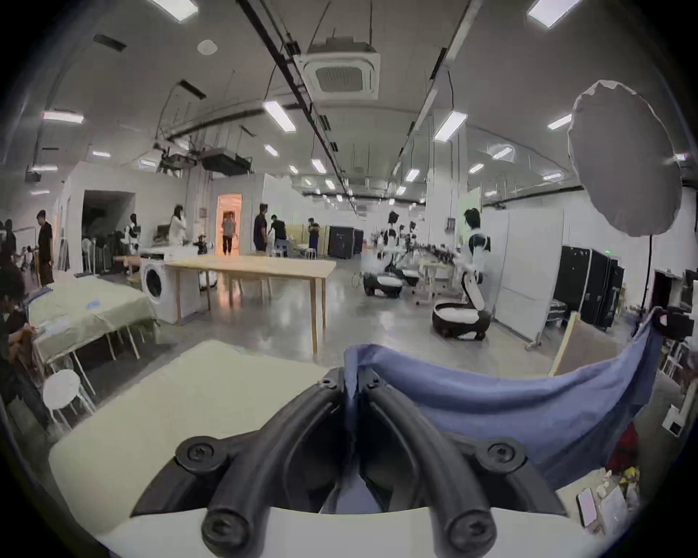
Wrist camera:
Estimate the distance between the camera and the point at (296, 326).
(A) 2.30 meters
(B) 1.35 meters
(A)
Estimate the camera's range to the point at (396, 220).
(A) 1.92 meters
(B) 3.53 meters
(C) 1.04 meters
(B)
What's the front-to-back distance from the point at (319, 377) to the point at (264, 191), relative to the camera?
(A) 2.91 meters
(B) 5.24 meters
(B)
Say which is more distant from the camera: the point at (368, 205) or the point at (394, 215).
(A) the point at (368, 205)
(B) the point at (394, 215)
(A)
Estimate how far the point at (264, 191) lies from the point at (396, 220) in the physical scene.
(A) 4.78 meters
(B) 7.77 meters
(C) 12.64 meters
(A)
